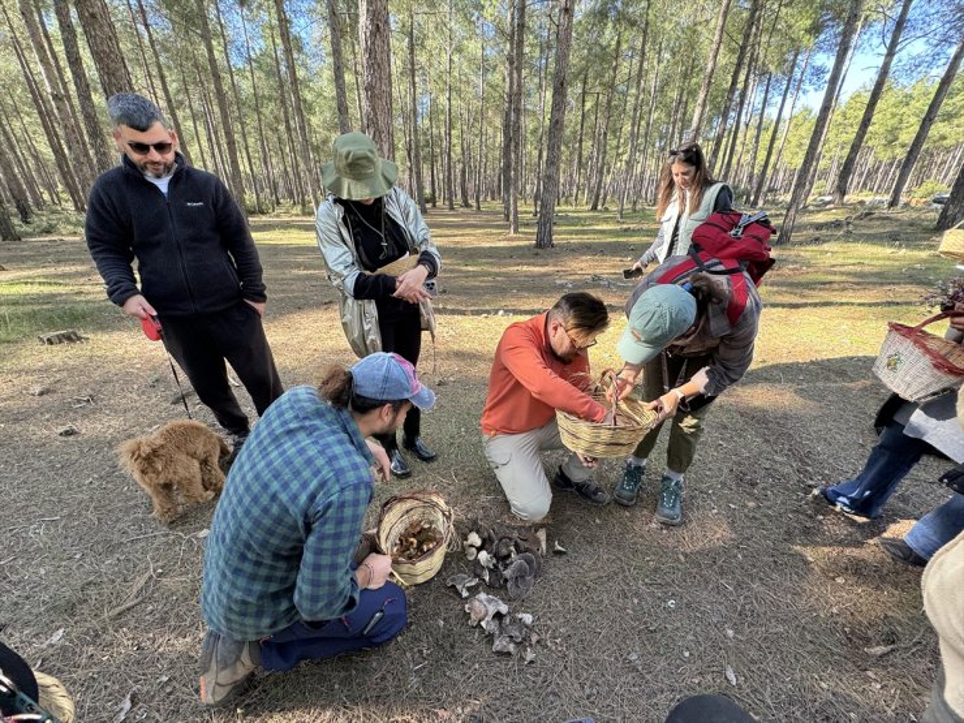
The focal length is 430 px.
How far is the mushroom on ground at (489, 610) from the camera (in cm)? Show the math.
Edges: (464, 610), (508, 610)
Physical span ~ 24.0 cm
Span in pixels = 508 - 464 = 44 px
Depth = focal length * physical span / span in pixels = 430 * 24.0 / 44 = 234.5 cm
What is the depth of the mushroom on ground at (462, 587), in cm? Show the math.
Edges: (448, 577), (470, 596)
Physical span ~ 16.6 cm
Span in pixels = sqrt((470 - 448)**2 + (596 - 577)**2) = 29 px
Depth = focal length * physical span / span in pixels = 430 * 16.6 / 29 = 246.1 cm
